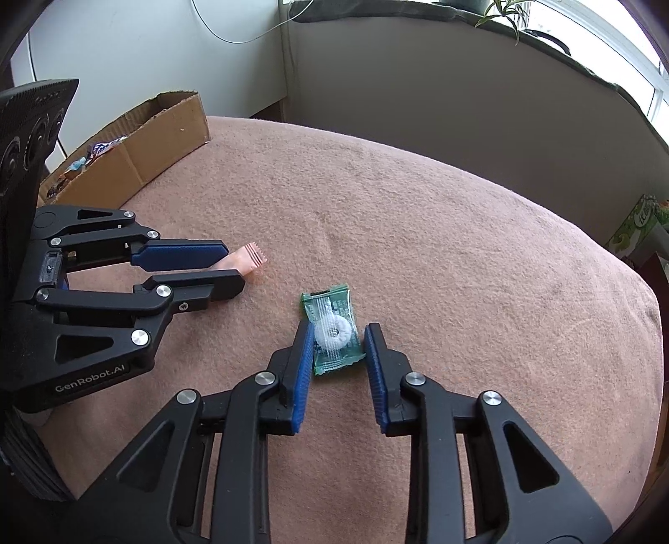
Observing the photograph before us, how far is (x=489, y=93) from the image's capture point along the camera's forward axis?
0.41m

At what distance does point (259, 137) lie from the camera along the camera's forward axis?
244 millimetres

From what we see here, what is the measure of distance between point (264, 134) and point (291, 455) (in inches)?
11.14

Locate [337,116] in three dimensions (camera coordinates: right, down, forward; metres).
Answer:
(0.004, -0.428, 0.656)

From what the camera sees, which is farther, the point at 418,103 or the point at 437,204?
the point at 418,103

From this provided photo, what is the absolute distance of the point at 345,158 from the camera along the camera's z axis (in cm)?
21.6

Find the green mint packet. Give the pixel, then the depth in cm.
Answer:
(333,333), 12.3 cm

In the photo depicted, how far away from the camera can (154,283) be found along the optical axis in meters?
0.10

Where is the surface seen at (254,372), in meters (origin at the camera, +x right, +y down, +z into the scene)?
(-0.041, 0.054, 0.116)

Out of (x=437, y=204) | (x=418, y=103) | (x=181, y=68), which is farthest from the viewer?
(x=418, y=103)

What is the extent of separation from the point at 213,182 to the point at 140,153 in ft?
0.31

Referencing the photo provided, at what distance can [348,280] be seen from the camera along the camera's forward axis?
146 mm

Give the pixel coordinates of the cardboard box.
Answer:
[138,157]

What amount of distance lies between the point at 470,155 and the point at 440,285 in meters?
0.58

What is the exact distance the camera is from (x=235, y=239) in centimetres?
16.5

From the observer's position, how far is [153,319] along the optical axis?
0.08 metres

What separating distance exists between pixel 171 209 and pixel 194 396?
7.10 inches

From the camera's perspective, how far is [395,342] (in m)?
0.12

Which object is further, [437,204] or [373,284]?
[437,204]
